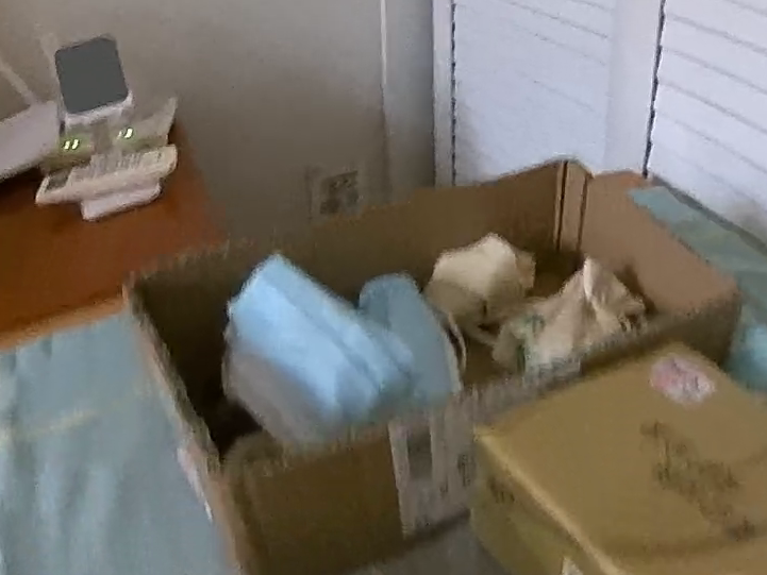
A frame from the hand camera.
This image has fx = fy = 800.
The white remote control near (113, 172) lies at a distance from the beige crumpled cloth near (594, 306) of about 51 centimeters.
